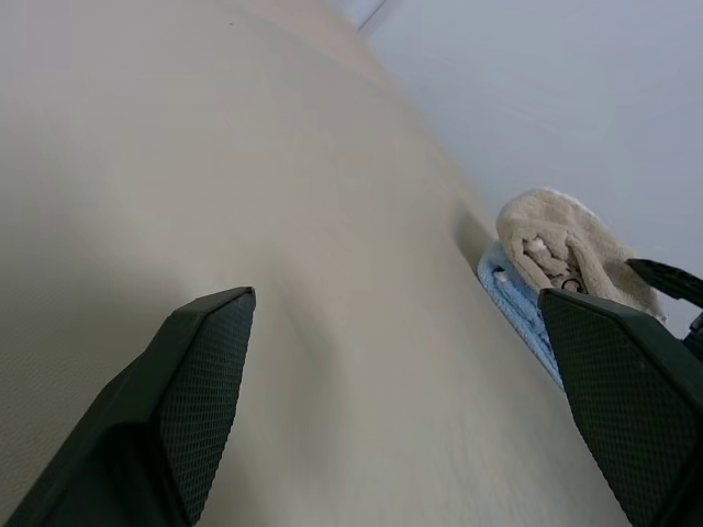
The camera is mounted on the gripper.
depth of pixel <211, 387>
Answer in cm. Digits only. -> 7.6
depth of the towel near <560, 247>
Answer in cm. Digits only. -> 34.0
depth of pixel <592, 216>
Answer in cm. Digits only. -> 35.7
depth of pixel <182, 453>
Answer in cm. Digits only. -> 6.5
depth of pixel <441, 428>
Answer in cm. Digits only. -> 19.7
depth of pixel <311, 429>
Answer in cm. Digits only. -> 13.8
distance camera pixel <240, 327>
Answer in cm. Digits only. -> 9.4
